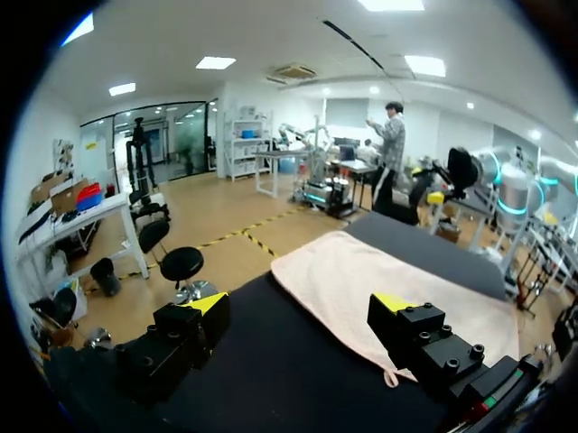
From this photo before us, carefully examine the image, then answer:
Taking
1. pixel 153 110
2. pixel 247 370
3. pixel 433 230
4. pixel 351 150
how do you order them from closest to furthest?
pixel 247 370 → pixel 433 230 → pixel 351 150 → pixel 153 110

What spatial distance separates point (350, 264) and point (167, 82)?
13.154ft

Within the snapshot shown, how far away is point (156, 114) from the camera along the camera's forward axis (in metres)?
2.75

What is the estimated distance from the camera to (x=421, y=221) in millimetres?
1851

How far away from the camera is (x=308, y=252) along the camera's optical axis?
513 mm

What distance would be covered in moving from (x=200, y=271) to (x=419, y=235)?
5.018 feet

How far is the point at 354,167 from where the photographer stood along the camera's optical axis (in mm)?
2054

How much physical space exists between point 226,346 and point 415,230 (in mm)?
757

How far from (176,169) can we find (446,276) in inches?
185.33

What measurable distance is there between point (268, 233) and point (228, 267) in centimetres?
65.0

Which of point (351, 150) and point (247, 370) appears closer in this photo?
point (247, 370)

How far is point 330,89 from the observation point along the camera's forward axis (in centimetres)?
334.1

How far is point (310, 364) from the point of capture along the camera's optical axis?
245mm

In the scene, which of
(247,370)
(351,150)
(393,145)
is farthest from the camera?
(351,150)

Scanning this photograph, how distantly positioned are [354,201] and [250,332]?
113.66 inches

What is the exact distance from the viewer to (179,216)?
88.43 inches

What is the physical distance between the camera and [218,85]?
2.90 metres

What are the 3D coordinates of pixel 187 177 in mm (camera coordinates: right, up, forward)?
(-2594, 1092, 3951)

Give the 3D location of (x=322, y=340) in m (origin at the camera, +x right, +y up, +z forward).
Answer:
(0.047, -0.207, 0.289)

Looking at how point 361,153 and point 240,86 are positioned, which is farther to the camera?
point 361,153

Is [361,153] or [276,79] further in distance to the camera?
[361,153]

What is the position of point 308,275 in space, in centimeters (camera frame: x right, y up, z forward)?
(2.8, -12.2, 43.2)

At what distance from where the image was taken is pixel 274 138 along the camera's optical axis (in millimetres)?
3865
